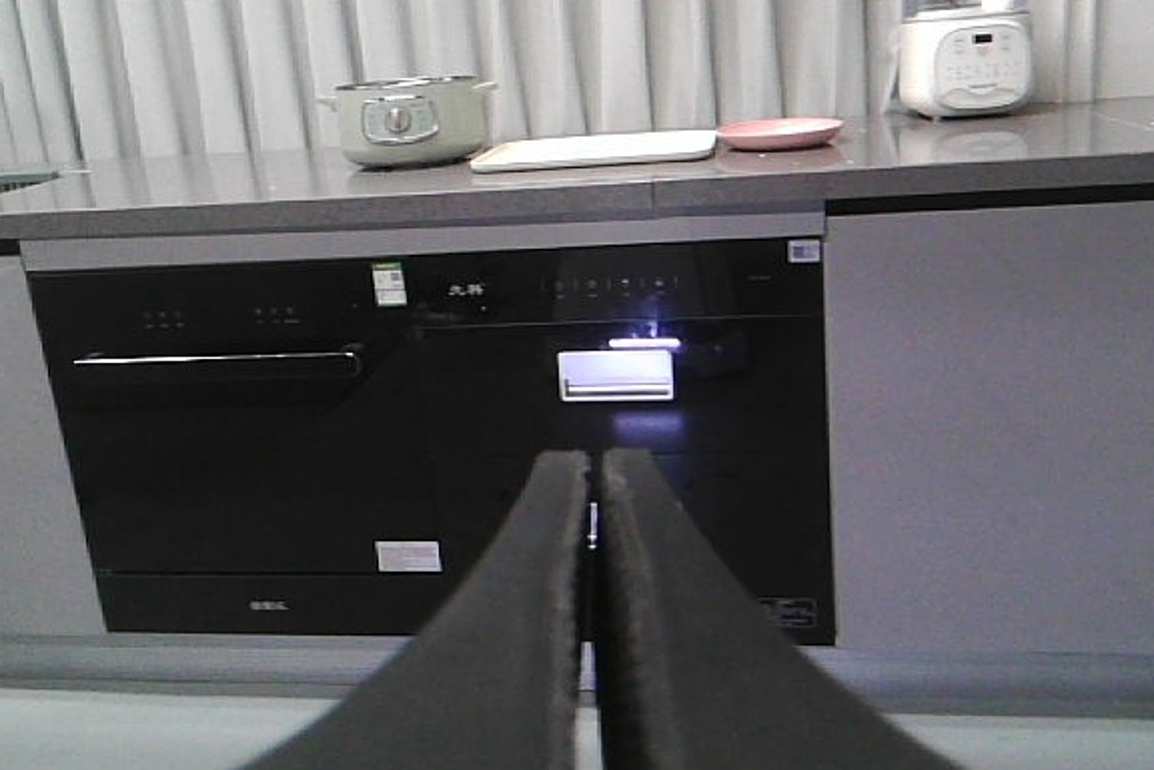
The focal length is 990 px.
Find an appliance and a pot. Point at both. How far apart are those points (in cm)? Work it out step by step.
Appliance: at (964, 31), depth ≈ 163.9 cm
Pot: at (411, 121), depth ≈ 159.4 cm
Difference across the image ≈ 91.4 cm
Depth difference = 163.9 - 159.4 = 4.5 cm
Distance = √(difference across the image² + depth difference²) = √(91.4² + 4.5²) = 91.5 cm
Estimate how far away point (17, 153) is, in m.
2.19
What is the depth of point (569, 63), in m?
1.94
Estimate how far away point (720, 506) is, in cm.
147.2
